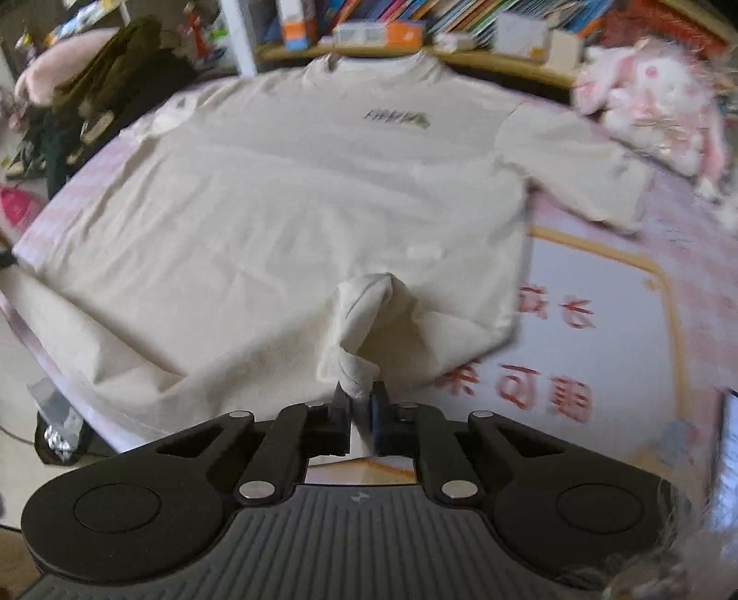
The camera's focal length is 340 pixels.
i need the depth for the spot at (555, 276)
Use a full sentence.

The z-distance from the camera to the spot at (555, 276) is 8.4 inches.

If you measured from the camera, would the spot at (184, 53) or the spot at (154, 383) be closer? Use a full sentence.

Comparing how far the spot at (184, 53) and the spot at (154, 383) are from the camera, the nearer is the spot at (154, 383).

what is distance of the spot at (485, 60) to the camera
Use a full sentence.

From where the picture was taken, the spot at (485, 60) is about 15.4 inches away.

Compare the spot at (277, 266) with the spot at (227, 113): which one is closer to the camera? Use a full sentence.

Out of the spot at (277, 266) and the spot at (227, 113), closest to the camera is the spot at (277, 266).

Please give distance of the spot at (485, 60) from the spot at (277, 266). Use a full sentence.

From the spot at (485, 60) to the spot at (277, 266) it is 17.6 inches.

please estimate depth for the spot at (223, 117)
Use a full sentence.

The image puts the spot at (223, 117) at a depth of 16.0 inches.

